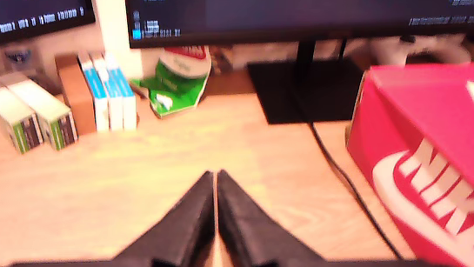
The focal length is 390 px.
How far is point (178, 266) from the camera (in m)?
0.07
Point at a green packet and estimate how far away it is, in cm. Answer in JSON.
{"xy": [175, 87], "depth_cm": 59.8}
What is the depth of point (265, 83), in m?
0.63
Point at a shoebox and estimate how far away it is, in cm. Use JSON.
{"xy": [417, 161], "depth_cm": 36.2}
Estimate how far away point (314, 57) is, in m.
0.69
